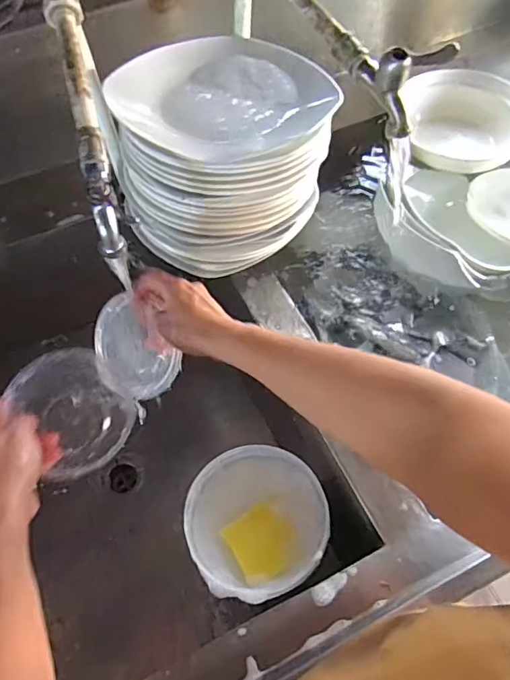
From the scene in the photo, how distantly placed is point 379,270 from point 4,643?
0.60 metres

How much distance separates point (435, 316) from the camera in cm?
69.6

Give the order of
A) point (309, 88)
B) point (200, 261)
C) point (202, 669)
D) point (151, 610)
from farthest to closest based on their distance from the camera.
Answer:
point (151, 610) > point (200, 261) > point (309, 88) > point (202, 669)

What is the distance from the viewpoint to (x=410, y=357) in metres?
0.68

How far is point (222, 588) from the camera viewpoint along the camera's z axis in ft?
1.83

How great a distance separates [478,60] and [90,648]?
4.039 ft

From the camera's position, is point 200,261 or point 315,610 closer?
point 315,610

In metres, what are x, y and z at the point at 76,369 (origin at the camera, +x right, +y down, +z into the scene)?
(-0.169, 0.028, 0.498)

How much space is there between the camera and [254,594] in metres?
0.55

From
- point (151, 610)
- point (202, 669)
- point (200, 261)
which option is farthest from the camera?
point (151, 610)

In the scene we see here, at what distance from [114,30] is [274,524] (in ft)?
2.14

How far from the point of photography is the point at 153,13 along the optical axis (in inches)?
27.46

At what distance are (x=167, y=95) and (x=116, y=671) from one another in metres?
0.74

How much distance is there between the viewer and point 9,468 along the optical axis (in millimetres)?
399

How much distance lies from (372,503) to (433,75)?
2.409 feet

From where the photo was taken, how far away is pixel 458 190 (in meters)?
0.86

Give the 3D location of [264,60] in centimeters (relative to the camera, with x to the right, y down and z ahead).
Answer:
(1.1, -34.3, 64.5)

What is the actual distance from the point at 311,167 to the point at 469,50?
2.084 ft

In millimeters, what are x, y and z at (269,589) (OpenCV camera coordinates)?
(15, 263, 555)

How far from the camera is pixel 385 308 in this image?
2.333ft

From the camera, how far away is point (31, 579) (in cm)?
38.2

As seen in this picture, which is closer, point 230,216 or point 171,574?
point 230,216

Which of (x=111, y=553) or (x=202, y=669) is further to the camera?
(x=111, y=553)
